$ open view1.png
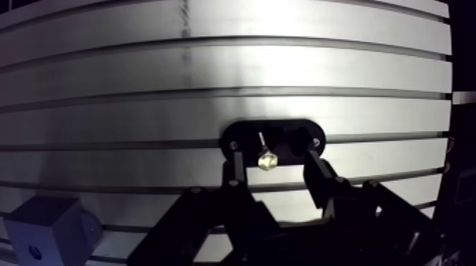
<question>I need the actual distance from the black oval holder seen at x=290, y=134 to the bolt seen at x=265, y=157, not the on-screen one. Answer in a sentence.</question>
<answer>Taking depth into account, the black oval holder seen at x=290, y=134 and the bolt seen at x=265, y=157 are 4.4 cm apart.</answer>
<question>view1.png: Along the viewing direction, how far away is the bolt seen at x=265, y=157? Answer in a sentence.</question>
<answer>The bolt seen at x=265, y=157 appears at a camera distance of 21.8 cm.</answer>
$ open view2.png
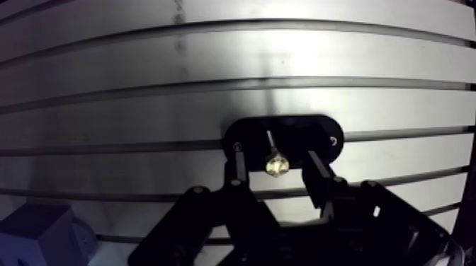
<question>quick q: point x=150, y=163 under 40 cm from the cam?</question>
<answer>yep</answer>
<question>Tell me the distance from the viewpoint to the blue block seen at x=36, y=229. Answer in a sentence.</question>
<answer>The blue block seen at x=36, y=229 is at a depth of 20.0 cm.</answer>
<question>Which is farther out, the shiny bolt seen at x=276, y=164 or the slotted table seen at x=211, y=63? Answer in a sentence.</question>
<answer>Of the two, the shiny bolt seen at x=276, y=164 and the slotted table seen at x=211, y=63, the farther is the slotted table.</answer>
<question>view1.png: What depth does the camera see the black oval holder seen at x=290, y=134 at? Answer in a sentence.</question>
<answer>The scene depth at the black oval holder seen at x=290, y=134 is 24.7 cm.</answer>
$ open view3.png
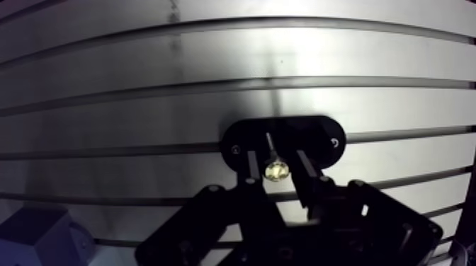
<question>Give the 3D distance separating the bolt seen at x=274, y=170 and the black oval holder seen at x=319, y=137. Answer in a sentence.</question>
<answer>The 3D distance between the bolt seen at x=274, y=170 and the black oval holder seen at x=319, y=137 comes to 5.9 cm.</answer>
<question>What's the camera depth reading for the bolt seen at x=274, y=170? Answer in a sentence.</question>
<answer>Looking through the camera, the bolt seen at x=274, y=170 is about 17.5 cm away.</answer>
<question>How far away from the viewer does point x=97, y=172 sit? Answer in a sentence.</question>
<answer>Measured from the camera, point x=97, y=172 is 23.3 cm away.</answer>
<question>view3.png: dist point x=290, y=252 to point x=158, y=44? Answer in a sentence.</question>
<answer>The direct distance between point x=290, y=252 and point x=158, y=44 works out to 18.3 cm.</answer>
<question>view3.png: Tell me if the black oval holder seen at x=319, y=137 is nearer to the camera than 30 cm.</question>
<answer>yep</answer>
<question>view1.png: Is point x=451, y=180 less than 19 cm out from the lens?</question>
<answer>nope</answer>
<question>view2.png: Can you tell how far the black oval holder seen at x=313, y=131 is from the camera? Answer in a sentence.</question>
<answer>The black oval holder seen at x=313, y=131 appears at a camera distance of 21.8 cm.</answer>
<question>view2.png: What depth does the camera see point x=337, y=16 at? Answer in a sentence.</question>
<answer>Judging by eye, point x=337, y=16 is 20.4 cm from the camera.</answer>
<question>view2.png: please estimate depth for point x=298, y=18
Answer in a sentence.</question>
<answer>Measured from the camera, point x=298, y=18 is 20.6 cm away.</answer>
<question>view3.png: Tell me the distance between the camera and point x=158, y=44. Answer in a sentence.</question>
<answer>Relative to the camera, point x=158, y=44 sits at a depth of 20.5 cm.</answer>
